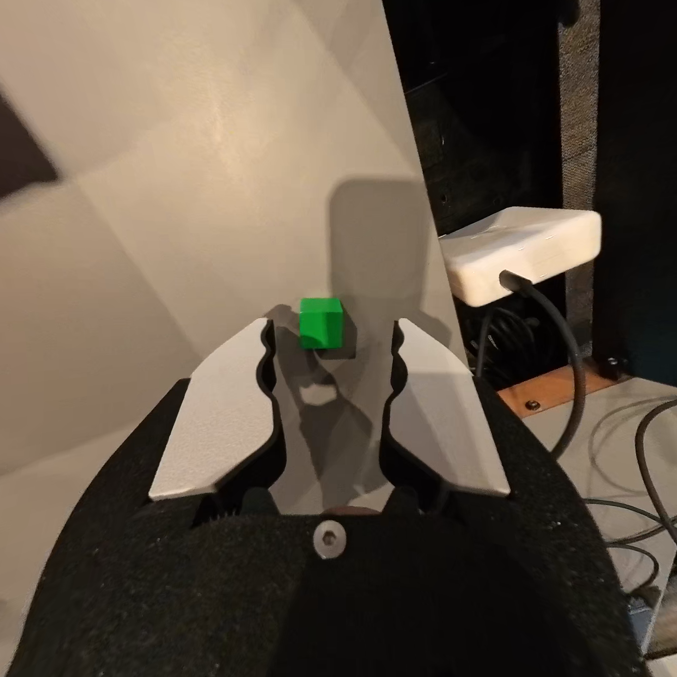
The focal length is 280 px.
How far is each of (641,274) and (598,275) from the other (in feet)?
0.065

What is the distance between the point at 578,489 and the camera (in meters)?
0.251

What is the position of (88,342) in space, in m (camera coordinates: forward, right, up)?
(0.149, -0.131, -0.002)

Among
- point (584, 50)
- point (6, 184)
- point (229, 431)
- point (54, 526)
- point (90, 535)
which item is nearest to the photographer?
point (90, 535)

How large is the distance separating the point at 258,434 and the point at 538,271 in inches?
6.86

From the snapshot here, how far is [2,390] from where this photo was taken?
15.6 centimetres

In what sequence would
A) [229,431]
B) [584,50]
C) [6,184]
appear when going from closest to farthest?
[229,431] < [6,184] < [584,50]

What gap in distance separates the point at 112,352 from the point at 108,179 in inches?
3.35

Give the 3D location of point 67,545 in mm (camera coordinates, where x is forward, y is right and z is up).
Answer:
(52, -50, -38)

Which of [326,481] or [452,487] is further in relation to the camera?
[326,481]

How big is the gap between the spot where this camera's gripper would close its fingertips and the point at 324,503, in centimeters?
16.3

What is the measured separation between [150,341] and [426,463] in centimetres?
15.1

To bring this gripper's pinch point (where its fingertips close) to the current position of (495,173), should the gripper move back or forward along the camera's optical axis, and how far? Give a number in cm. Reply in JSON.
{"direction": "forward", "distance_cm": 7.0}

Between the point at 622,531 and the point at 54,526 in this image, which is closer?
the point at 54,526

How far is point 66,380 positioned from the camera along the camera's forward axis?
6.17 inches

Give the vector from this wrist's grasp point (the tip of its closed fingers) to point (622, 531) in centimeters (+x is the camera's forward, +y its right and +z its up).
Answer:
(14.7, 29.3, -20.6)

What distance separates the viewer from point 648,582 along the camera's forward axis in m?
0.315

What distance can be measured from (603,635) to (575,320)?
27.3 cm

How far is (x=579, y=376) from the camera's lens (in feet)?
0.389

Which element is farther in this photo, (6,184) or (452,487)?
(6,184)

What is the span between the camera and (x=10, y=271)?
0.130 meters

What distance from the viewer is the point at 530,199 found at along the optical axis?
0.224 meters

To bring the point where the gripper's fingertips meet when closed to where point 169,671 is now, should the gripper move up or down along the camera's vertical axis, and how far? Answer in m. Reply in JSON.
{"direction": "down", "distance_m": 0.052}

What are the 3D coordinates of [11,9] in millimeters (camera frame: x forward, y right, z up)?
(95, -109, 110)

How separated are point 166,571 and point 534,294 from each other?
16.6cm

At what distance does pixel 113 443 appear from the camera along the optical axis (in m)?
0.180

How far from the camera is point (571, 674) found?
0.121 ft
